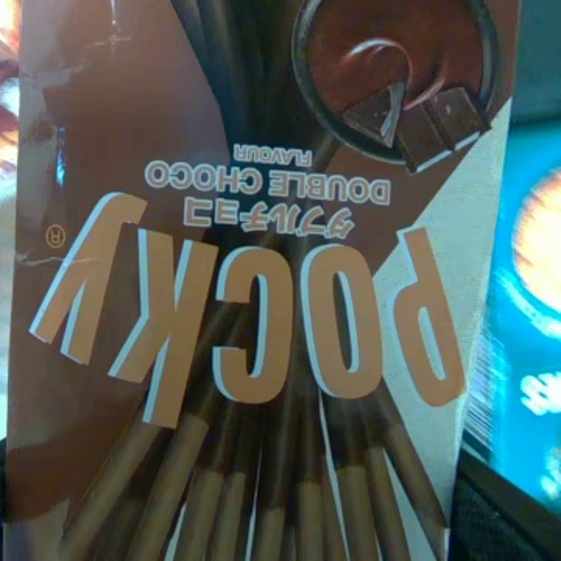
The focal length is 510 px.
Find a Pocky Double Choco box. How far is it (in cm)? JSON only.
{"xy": [265, 137], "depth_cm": 7.0}
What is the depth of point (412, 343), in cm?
7.3
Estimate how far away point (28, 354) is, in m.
0.070
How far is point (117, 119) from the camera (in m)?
0.069
